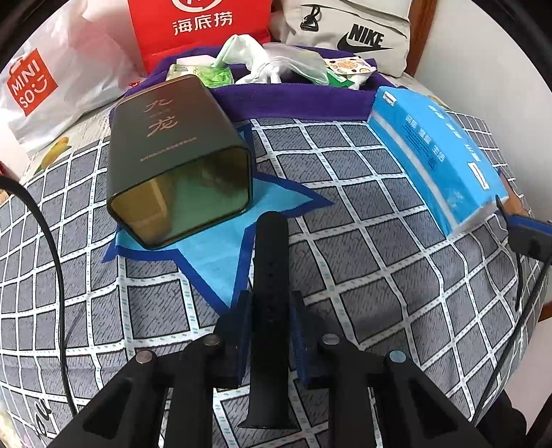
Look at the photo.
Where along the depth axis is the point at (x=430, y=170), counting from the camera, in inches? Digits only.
6.1
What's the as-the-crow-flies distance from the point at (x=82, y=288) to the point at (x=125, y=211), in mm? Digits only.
83
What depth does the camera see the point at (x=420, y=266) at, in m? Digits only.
0.136
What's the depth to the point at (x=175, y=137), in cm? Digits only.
10.0
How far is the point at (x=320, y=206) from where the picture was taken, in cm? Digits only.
15.7
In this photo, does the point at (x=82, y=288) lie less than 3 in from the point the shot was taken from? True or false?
false
